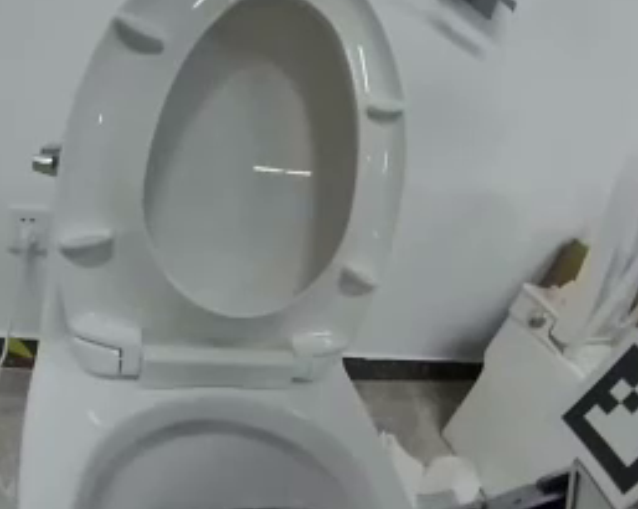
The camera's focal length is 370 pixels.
Query: Please verify whether the lens is less than 64 cm from pixel (271, 472).
Result: Yes
Query: Camera-wise, pixel (38, 11) or pixel (495, 428), which is closer? Tell me briefly.
Result: It looks like pixel (38, 11) is nearer.
Query: What distance separates pixel (13, 160) from the camera? Tell me briefly.
Result: Estimated at 51.4 cm.
Query: For pixel (487, 16) and pixel (537, 115), which is farther from the camera? Tell me briefly.
Result: Pixel (537, 115) is the farther one.
Query: I want to know how far pixel (534, 127) is from the camera. Tell me briefly.
Result: The depth is 94.0 cm.
